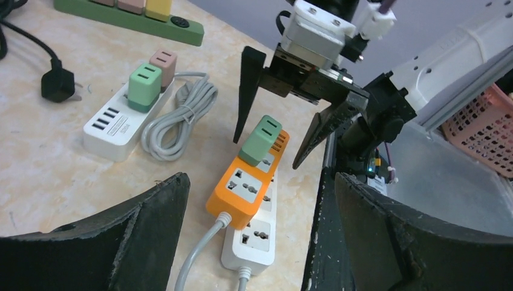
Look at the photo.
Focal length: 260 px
The breadth of the mint-green USB plug is about 2.6 cm.
The actual length of the mint-green USB plug is close to 5.8 cm.
The distance of the mint-green USB plug at (x=261, y=139) from the orange power strip at (x=245, y=184) is about 5.1 cm.
In camera coordinates, the white strip at (x=257, y=236) has a depth of 28.4 cm.
